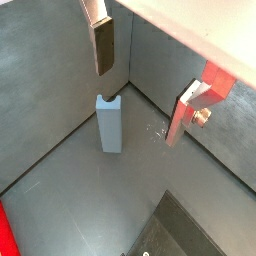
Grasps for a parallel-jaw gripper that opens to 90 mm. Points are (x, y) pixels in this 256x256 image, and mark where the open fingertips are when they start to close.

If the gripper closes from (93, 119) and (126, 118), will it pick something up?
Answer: Yes

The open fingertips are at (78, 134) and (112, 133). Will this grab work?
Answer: No

